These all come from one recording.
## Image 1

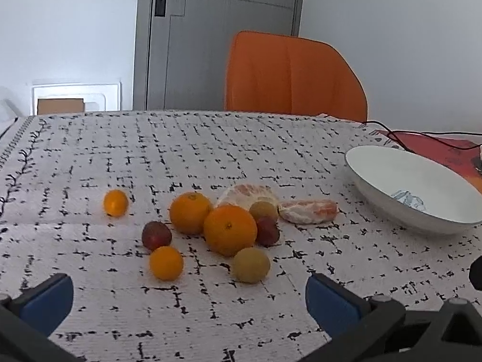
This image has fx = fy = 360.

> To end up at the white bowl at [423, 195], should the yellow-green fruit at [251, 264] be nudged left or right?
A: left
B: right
B
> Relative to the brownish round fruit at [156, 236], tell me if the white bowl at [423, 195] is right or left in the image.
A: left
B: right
B
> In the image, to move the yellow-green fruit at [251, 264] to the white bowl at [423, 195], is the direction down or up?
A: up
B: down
A
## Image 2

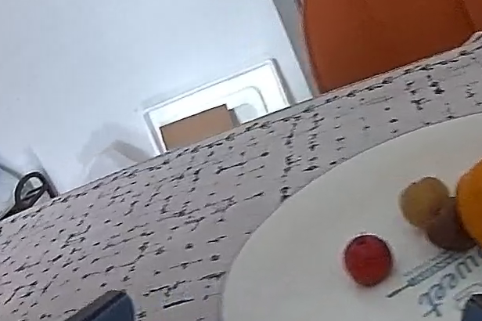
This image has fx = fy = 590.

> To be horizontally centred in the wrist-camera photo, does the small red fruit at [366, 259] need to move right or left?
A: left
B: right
A
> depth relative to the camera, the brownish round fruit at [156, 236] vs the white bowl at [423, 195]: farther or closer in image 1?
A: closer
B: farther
A
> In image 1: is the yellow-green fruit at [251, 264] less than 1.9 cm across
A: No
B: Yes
A
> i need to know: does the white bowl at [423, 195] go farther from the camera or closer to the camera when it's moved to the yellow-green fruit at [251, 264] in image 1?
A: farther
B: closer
B
